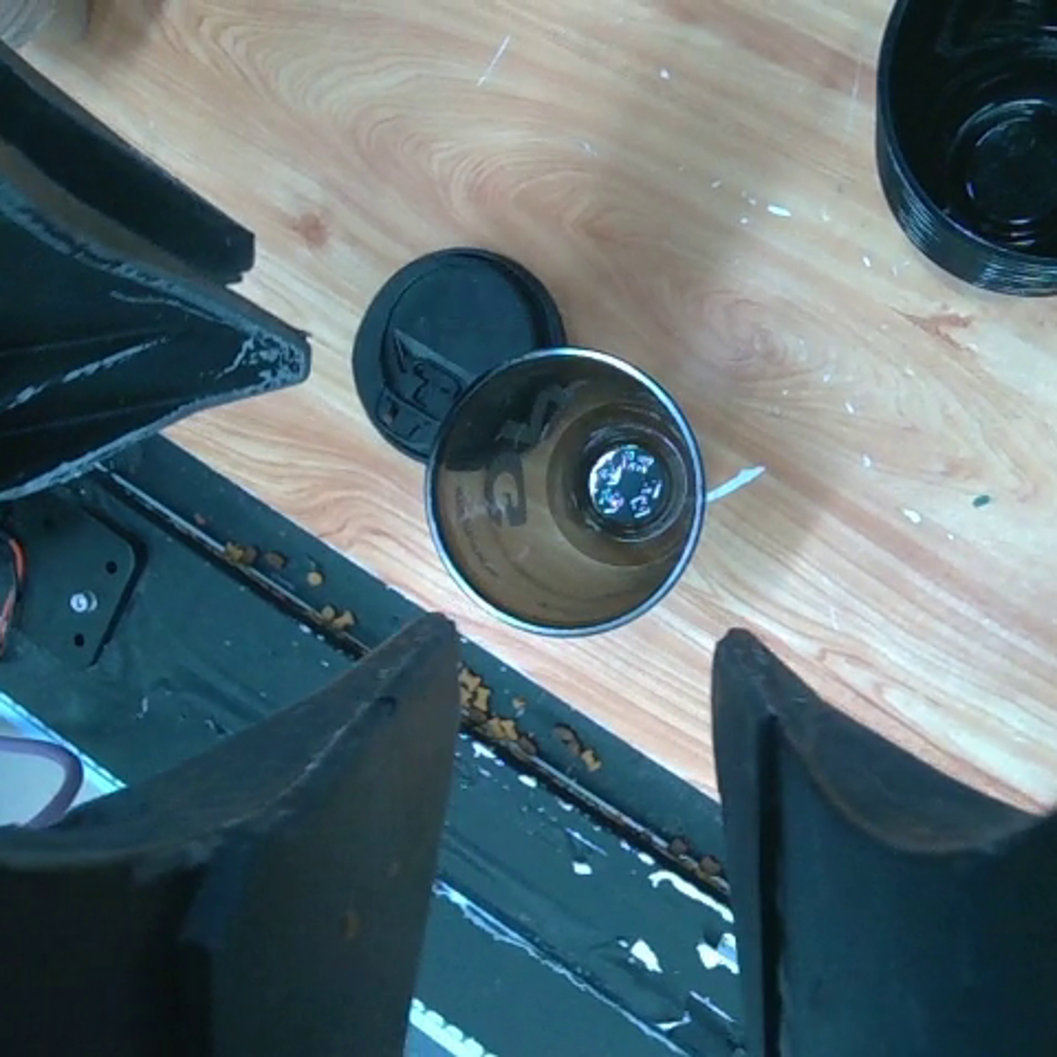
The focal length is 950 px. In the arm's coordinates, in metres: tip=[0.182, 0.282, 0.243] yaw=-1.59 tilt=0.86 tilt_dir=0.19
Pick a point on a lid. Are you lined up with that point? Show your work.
Lid: at (463, 313)
Spot straight below the gripper: (747, 542)
Gap right in the picture ~ -0.111 m
Gap up in the picture ~ 0.092 m
Picture right, in the arm's axes = (cos(yaw), sin(yaw)) = (cos(-1.59), sin(-1.59)) = (-0.019, -1.000)
Picture up, in the arm's axes = (-sin(yaw), cos(yaw)) = (1.000, -0.019)
Move = gap right * picture right + gap up * picture up = -0.111 * (-0.019, -1.000) + 0.092 * (1.000, -0.019) = (0.094, 0.109) m
Goal = tip + move = (0.182, 0.282) + (0.094, 0.109) = (0.276, 0.391) m
Length of the move = sqrt(0.094**2 + 0.109**2) = 0.144 m
Lined up (within 0.02 m)? 0.144 >= 0.02, so no
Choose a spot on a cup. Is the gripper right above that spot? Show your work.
Cup: at (569, 496)
Spot straight below the gripper: (747, 542)
Gap right in the picture ~ -0.072 m
Gap up in the picture ~ 0.019 m
Picture right, in the arm's axes = (cos(yaw), sin(yaw)) = (cos(-1.59), sin(-1.59)) = (-0.019, -1.000)
Picture up, in the arm's axes = (-sin(yaw), cos(yaw)) = (1.000, -0.019)
Move = gap right * picture right + gap up * picture up = -0.072 * (-0.019, -1.000) + 0.019 * (1.000, -0.019) = (0.020, 0.072) m
Goal = tip + move = (0.182, 0.282) + (0.020, 0.072) = (0.202, 0.354) m
Length of the move = sqrt(0.020**2 + 0.072**2) = 0.075 m
Lined up (within 0.02 m)? 0.075 >= 0.02, so no
